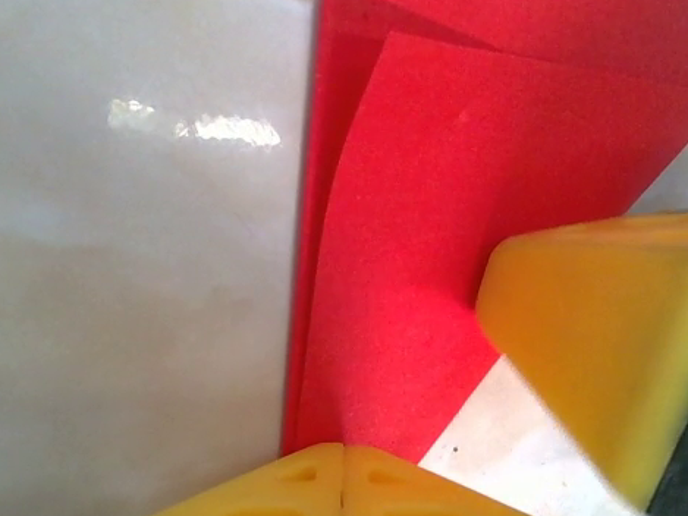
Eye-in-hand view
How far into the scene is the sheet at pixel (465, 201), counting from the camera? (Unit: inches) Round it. 4
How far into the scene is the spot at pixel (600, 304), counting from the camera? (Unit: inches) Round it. 3
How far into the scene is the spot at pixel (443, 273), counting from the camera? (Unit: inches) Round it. 4
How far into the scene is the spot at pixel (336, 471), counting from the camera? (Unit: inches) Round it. 3
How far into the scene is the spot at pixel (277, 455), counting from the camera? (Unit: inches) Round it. 3
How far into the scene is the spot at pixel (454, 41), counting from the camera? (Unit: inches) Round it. 3
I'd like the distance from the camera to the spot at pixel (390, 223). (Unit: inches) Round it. 3
